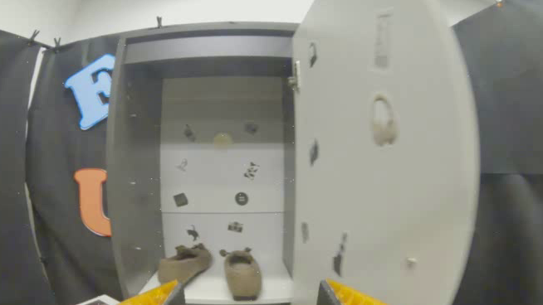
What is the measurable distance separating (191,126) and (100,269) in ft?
2.55

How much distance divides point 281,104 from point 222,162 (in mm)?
274

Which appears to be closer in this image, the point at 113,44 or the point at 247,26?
the point at 247,26

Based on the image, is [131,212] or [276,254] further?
[276,254]

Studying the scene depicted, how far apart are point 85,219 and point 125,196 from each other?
0.59 meters

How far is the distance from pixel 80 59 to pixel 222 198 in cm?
106.1

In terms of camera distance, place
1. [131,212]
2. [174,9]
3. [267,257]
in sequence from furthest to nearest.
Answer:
[174,9] → [267,257] → [131,212]

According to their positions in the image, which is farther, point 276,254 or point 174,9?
point 174,9

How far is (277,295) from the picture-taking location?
0.54 metres

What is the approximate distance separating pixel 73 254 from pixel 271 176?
0.91 metres

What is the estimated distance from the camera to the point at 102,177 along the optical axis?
3.004 feet

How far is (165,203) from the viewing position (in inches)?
28.81

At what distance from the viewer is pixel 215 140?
2.565 ft

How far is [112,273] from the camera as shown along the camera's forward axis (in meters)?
0.83

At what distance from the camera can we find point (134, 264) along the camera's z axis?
49.7cm

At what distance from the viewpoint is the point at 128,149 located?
0.53m

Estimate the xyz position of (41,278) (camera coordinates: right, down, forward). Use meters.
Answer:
(-1.005, 0.606, 0.702)

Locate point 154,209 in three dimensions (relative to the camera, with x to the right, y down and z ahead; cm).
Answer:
(-32.1, 17.5, 67.2)

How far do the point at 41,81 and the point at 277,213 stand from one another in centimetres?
132.0

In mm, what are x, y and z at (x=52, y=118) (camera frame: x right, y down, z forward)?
(-976, -219, 900)

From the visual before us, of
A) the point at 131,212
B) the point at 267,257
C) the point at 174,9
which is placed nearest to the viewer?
the point at 131,212

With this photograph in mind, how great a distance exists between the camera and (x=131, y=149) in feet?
1.81

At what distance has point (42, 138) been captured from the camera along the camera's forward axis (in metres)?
0.87
